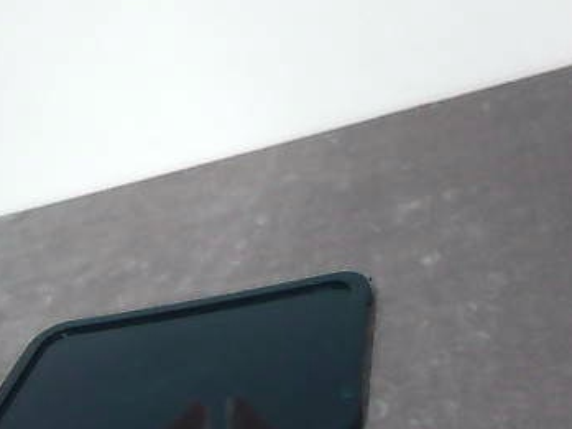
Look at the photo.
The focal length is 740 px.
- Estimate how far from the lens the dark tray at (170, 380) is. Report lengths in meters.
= 0.465
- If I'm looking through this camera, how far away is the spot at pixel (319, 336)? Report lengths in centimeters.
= 45.8
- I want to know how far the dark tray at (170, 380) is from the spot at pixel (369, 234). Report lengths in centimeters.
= 18.7
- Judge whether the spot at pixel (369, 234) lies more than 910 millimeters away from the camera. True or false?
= False
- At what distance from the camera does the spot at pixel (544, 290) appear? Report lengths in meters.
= 0.441
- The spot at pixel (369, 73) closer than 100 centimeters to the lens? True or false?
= True
